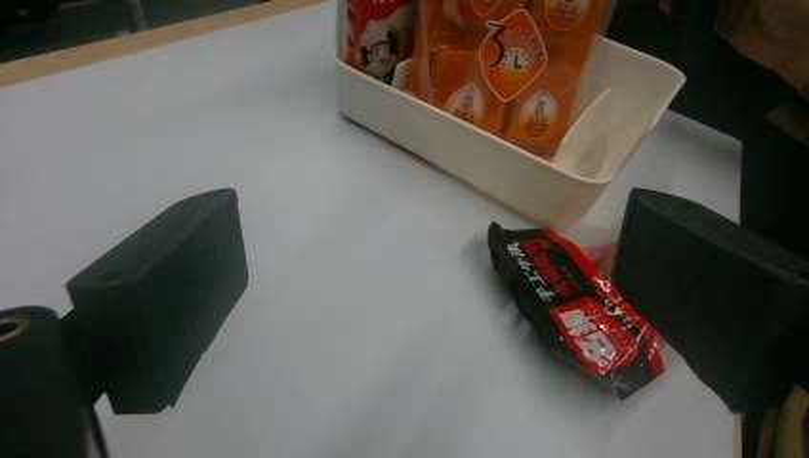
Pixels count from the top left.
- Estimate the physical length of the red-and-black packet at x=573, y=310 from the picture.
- 11.9 cm
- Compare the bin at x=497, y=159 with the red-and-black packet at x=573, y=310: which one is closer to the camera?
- the red-and-black packet
